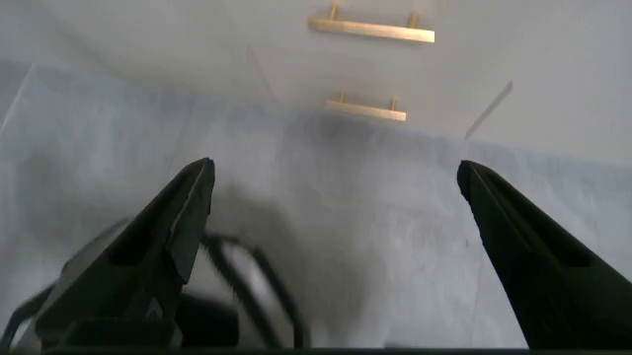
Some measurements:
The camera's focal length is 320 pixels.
> how far past point column 117, row 29 is point column 320, row 202, depth-wise
(in m) Digits only.
0.168
> Report the depth value at point column 38, row 211. (in m) Digits only.
0.858
> Less than 0.5 m from the camera: is that where point column 406, row 225 is?
No.
